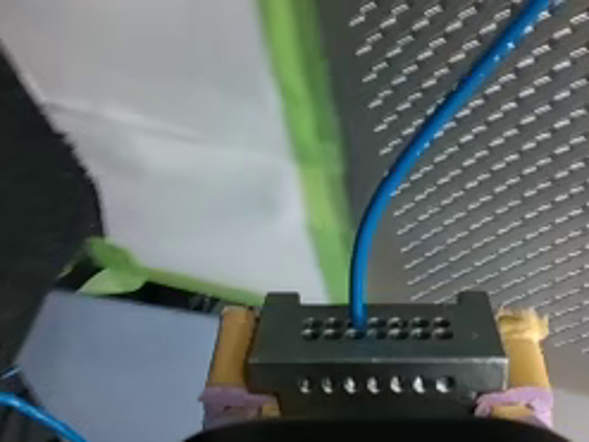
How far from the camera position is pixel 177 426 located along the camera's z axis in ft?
2.968

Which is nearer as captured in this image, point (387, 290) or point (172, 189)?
point (387, 290)

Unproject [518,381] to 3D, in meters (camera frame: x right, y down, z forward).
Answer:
(0.037, 0.026, 0.114)

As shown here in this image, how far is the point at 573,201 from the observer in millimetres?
449

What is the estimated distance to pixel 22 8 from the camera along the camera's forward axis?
0.588m

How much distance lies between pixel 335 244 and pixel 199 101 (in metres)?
0.158

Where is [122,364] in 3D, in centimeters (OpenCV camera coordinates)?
(-20.0, 16.8, 87.0)

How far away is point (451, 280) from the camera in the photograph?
56.1 cm

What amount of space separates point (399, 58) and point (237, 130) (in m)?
0.165

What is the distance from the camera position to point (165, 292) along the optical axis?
799mm

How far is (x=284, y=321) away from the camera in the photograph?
0.406 ft

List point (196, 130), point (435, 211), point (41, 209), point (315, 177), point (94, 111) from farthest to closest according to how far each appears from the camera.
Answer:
point (41, 209), point (94, 111), point (196, 130), point (315, 177), point (435, 211)

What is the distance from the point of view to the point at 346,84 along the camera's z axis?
467mm

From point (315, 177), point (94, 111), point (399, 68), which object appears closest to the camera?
point (399, 68)

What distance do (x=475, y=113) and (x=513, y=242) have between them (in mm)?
113

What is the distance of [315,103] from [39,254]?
350 mm

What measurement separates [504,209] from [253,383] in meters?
0.399

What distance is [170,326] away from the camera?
30.58 inches

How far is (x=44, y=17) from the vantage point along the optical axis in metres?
0.584

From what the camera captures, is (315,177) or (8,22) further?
(8,22)

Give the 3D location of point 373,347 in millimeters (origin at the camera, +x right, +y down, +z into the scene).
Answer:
(13, 20, 115)

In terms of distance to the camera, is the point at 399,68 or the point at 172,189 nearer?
the point at 399,68

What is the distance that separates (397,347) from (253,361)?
0.90 inches
